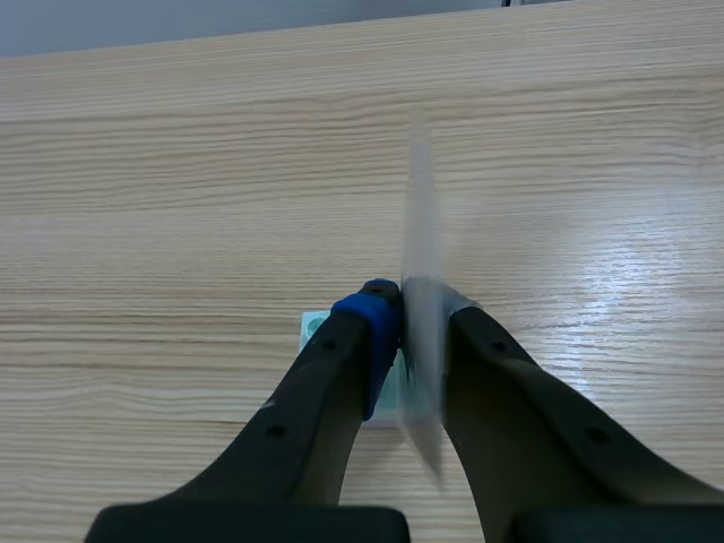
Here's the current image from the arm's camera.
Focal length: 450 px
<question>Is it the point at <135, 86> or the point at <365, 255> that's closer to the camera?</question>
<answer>the point at <365, 255></answer>
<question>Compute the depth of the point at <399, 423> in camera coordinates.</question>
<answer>16.4 cm</answer>
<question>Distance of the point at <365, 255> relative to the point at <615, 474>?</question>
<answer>15.5 cm</answer>
